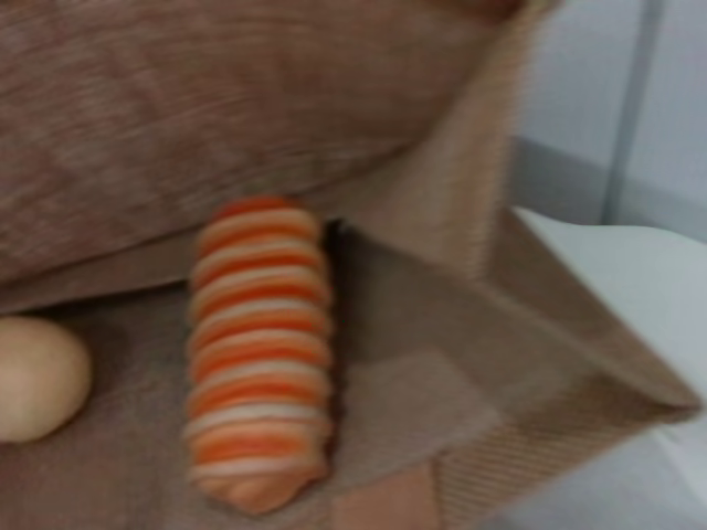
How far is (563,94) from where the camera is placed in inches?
14.37

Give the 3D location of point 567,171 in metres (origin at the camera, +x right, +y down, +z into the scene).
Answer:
(0.121, -0.056, 0.395)

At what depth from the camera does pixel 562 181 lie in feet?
1.315

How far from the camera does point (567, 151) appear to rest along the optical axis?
0.388 m

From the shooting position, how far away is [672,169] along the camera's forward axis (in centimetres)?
34.9

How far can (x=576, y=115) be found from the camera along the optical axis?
36.8cm

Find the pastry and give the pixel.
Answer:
[40, 378]

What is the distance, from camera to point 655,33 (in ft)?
1.024

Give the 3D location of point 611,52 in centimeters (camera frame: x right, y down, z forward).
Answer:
(12.3, -10.5, 33.2)

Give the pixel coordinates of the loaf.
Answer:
(259,351)

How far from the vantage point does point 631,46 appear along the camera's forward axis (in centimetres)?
32.4

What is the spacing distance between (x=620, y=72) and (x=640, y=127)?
3.1 cm

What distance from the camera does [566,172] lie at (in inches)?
15.59
